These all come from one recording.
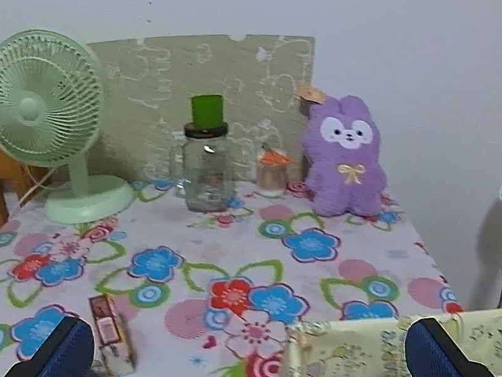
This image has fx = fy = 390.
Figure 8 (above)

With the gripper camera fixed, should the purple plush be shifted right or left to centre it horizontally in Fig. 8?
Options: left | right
left

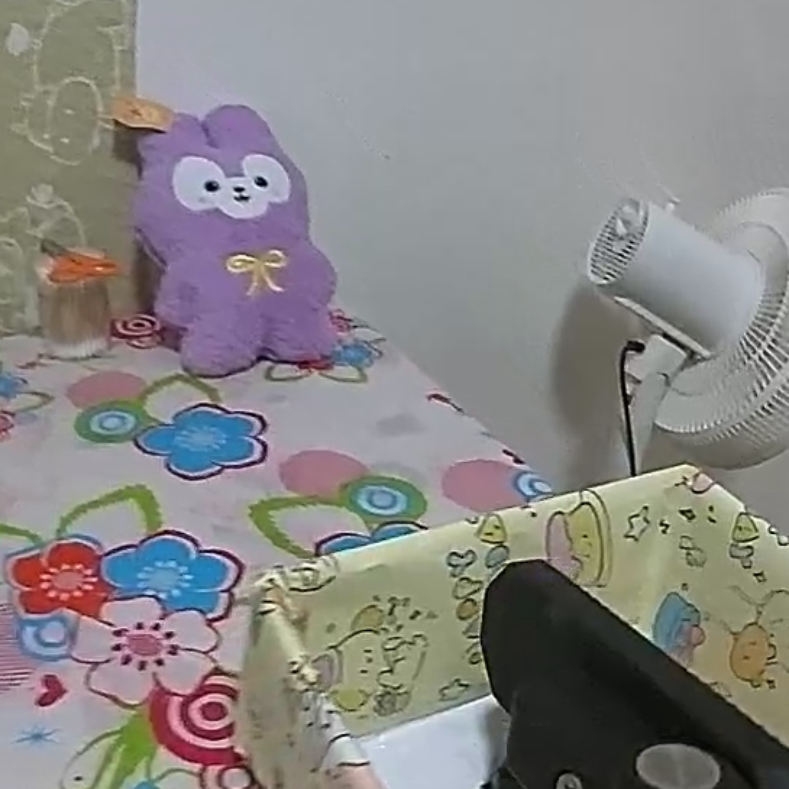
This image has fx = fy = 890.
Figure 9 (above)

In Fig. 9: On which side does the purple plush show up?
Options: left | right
left

